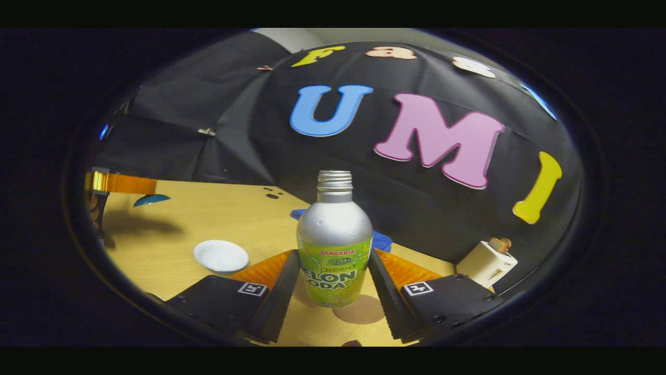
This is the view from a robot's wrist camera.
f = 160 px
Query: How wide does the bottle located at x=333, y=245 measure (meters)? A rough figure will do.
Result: Just about 0.06 m.
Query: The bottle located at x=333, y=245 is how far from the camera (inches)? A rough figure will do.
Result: Roughly 4 in from the viewpoint.
